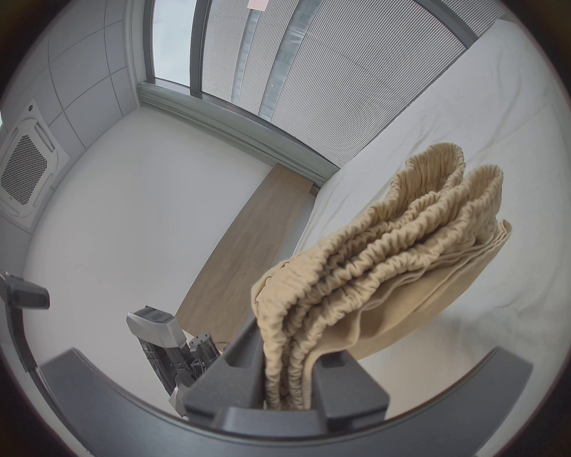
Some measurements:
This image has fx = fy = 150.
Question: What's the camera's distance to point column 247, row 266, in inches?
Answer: About 38.9 inches

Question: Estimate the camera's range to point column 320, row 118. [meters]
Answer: About 0.990 meters

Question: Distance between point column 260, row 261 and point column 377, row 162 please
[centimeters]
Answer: About 89.3 centimeters

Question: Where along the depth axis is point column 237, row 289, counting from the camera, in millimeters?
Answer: About 921 millimeters

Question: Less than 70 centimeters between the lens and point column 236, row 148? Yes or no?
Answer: No

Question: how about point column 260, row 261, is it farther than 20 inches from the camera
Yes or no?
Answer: Yes

